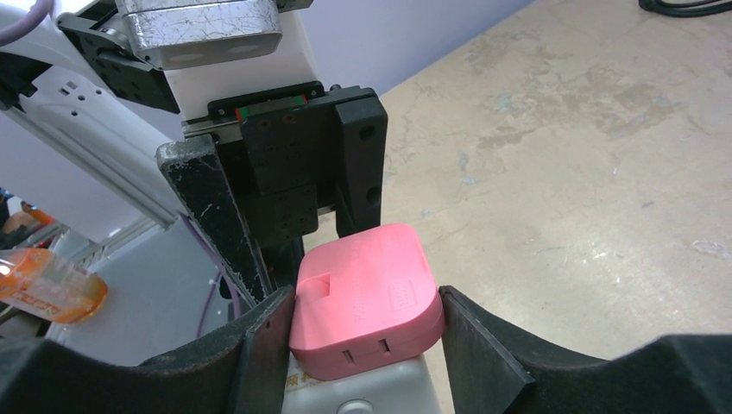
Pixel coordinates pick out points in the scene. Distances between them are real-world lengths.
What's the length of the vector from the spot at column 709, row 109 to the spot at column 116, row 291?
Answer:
Around 0.951 meters.
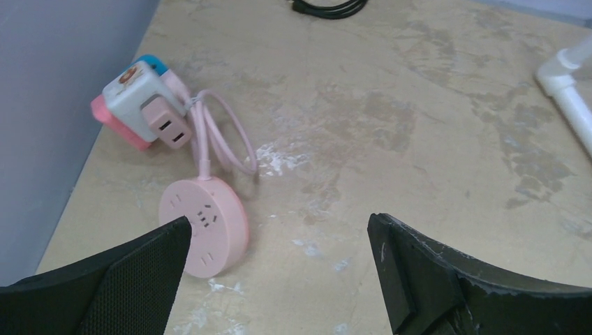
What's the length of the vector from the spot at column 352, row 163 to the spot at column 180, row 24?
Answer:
Around 0.315 meters.
